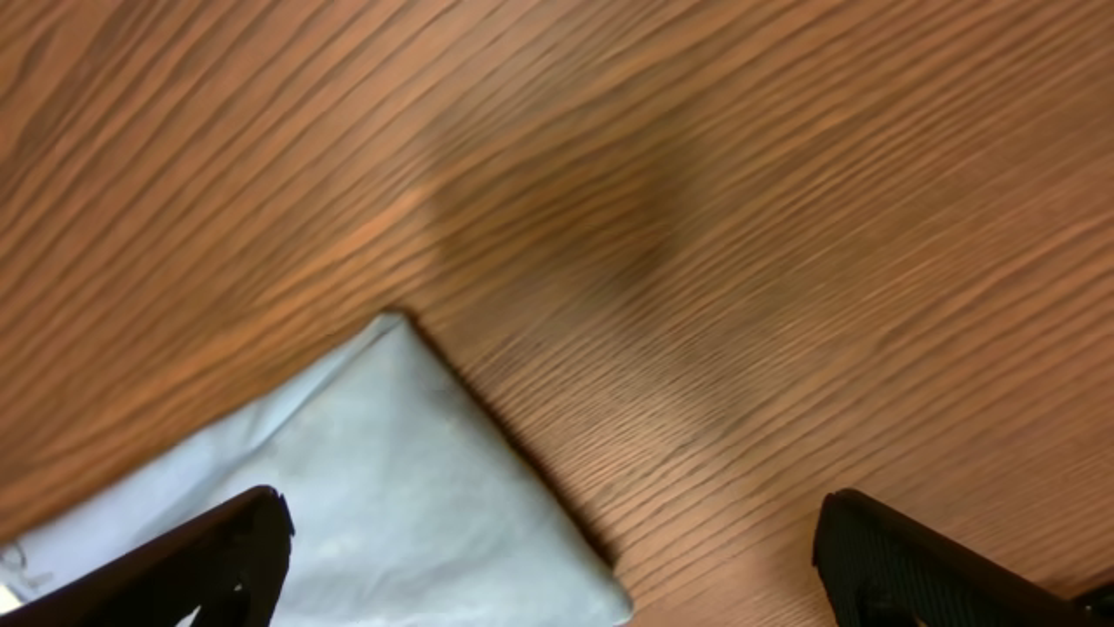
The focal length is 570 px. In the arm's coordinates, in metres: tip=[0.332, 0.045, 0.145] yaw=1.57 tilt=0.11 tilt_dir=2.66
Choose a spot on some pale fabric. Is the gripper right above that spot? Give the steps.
Pale fabric: pixel (439, 542)
Going straight down, the gripper lands at: (535, 276)
Error right in the picture ≈ -0.049 m
Error up in the picture ≈ -0.133 m
Picture right, in the arm's axes = (cos(yaw), sin(yaw)) = (cos(1.57), sin(1.57)) = (0.001, 1.000)
Picture up, in the arm's axes = (-sin(yaw), cos(yaw)) = (-1.000, 0.001)
Move = error right × picture right + error up × picture up = -0.049 × (0.001, 1.000) + (-0.133) × (-1.000, 0.001) = (0.133, -0.049) m
Goal = tip + move = (0.332, 0.045) + (0.133, -0.049) = (0.465, -0.004) m
Distance to move = √(0.133² + (-0.049)²) = 0.142 m
Lined up (within 0.02 m)? 0.142 ≥ 0.02, so no
